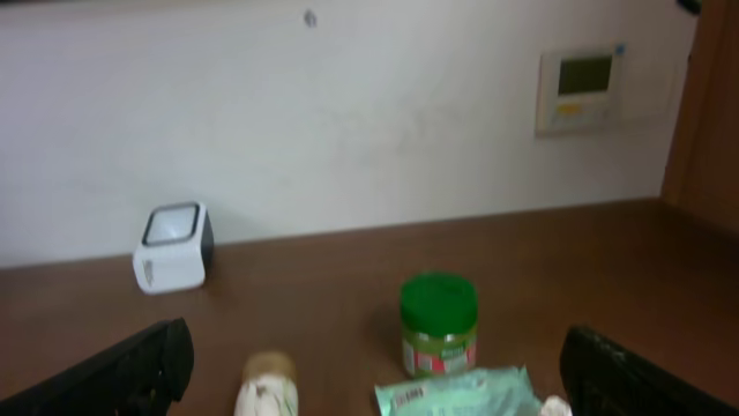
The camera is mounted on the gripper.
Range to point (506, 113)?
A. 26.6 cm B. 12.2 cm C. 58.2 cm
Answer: C
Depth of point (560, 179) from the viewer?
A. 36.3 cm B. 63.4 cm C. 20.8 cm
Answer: B
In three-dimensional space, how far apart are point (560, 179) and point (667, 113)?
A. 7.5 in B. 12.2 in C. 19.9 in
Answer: A
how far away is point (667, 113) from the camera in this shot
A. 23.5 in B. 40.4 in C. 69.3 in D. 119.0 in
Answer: A
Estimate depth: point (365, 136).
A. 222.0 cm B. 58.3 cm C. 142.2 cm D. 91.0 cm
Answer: B
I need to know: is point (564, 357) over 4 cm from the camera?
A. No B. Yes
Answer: B
